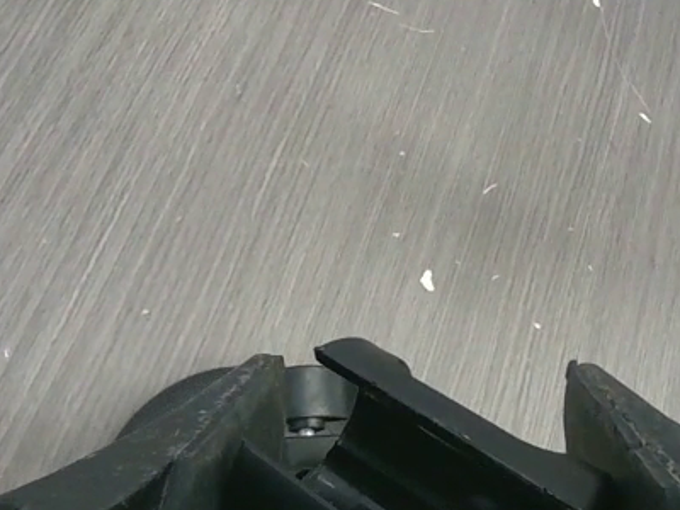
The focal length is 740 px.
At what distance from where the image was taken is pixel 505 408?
1.149 feet

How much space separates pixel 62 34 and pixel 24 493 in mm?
307

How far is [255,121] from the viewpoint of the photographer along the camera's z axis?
1.183 feet

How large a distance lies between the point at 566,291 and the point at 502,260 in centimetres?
4.0

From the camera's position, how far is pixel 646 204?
40.9 centimetres

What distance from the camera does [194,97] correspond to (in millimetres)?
356

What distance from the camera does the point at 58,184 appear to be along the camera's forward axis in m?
0.328

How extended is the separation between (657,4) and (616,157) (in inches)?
4.91

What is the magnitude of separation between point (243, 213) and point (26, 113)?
0.100 meters

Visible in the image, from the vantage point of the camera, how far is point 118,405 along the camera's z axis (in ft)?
1.009

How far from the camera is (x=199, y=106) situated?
0.355 meters

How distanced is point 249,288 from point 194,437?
0.237 meters

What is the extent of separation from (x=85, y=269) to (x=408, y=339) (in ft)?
0.474

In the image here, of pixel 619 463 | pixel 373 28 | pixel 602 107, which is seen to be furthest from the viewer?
pixel 602 107

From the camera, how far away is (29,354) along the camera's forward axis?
1.001ft

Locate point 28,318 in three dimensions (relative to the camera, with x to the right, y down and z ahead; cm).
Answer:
(-12.3, 2.6, 30.9)

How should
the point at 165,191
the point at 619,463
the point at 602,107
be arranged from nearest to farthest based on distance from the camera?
the point at 619,463, the point at 165,191, the point at 602,107

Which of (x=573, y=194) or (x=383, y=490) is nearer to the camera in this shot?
(x=383, y=490)

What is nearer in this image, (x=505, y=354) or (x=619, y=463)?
(x=619, y=463)

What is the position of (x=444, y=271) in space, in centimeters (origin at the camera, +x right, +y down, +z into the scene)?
(5.3, 0.8, 36.4)

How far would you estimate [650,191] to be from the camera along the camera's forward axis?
16.27 inches

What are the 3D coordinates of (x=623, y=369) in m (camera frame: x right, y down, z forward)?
(0.151, 0.061, 0.373)

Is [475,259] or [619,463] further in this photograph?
[475,259]
